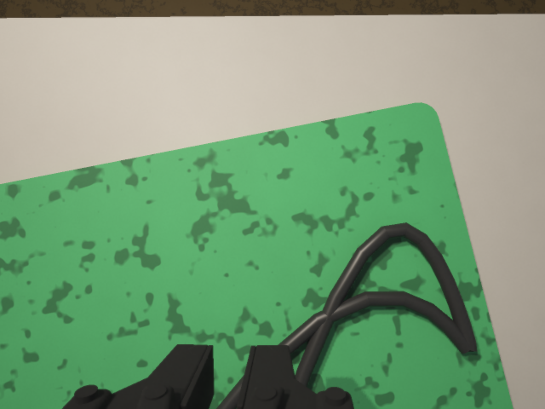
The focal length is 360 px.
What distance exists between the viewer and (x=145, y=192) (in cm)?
16.7

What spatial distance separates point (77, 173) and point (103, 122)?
27 mm

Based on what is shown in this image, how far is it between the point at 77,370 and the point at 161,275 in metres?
0.052

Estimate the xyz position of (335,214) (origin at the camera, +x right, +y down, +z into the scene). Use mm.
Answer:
(29, 4, 160)

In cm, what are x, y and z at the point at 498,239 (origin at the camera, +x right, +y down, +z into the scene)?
(10.1, 1.5, 15.7)

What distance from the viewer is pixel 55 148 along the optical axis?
17.5 cm

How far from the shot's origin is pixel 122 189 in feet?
0.551

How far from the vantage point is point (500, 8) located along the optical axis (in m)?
0.983

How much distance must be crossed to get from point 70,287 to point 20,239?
0.105 feet

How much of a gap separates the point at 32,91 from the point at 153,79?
0.189 feet

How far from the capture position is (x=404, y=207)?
0.520 feet

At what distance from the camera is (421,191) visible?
6.26 inches

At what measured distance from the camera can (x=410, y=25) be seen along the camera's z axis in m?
0.171

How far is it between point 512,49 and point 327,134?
98 millimetres

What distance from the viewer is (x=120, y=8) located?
1053 mm

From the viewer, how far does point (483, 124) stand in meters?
0.163

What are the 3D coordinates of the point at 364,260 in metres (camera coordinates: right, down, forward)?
(0.039, 0.024, 0.151)
